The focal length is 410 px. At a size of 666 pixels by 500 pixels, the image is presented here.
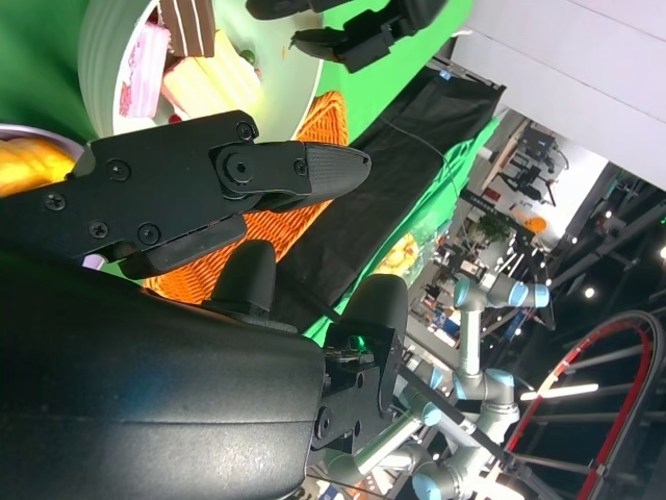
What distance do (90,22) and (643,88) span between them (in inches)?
109.50

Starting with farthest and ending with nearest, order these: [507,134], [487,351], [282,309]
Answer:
1. [487,351]
2. [507,134]
3. [282,309]

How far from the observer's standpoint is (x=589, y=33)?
7.151 ft

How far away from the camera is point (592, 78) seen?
2.341 meters

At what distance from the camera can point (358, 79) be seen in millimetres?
633

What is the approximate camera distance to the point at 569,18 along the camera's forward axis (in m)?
2.191

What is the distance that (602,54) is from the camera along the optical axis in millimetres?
2216

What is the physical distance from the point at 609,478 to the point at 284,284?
388.6 centimetres

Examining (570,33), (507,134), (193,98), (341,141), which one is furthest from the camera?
(507,134)

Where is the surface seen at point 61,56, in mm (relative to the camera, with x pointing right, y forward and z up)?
(-187, 269, 130)

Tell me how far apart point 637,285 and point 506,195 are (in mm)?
2083

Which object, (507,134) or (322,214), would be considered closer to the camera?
(322,214)

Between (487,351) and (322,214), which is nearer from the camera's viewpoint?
(322,214)

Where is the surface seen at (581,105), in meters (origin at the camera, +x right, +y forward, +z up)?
(1.515, 2.496, 0.898)

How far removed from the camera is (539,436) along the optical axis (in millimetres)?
4964

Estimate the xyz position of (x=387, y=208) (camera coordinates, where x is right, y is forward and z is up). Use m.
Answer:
(0.128, 1.064, 0.106)

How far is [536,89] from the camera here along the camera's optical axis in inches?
103.37

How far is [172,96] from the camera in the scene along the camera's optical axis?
1.105 ft

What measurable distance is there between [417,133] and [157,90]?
3.083 feet

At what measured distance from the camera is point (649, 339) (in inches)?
164.62

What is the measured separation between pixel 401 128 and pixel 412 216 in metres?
0.259

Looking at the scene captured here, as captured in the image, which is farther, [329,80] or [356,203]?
[356,203]

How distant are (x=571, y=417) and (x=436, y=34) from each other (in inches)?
201.61
